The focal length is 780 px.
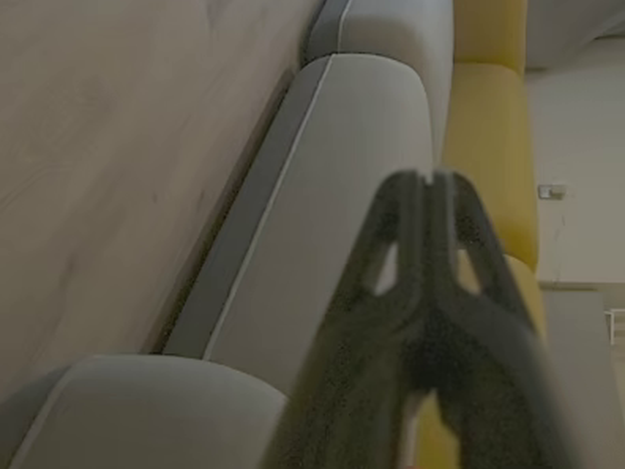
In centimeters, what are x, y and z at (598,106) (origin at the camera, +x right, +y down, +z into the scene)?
(135.7, -59.7, 351.3)

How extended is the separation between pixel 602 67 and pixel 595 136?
753mm

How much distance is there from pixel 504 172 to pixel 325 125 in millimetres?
1066

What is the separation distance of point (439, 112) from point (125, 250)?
4.504 ft

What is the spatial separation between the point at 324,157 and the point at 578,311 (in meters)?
1.314

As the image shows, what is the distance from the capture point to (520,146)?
2.668 meters

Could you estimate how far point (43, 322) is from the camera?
96.9 cm

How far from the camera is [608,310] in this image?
8.146 feet

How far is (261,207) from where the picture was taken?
4.688ft

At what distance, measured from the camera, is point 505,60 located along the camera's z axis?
126.13 inches

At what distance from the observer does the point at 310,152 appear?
155.3cm

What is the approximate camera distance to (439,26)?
2304mm

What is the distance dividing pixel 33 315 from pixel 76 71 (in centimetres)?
29.2

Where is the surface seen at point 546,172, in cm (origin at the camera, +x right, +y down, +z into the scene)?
(95.6, -24.4, 310.2)

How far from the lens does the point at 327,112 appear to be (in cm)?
167.7

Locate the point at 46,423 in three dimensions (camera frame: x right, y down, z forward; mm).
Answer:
(-223, 157, 741)

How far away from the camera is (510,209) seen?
235.0cm
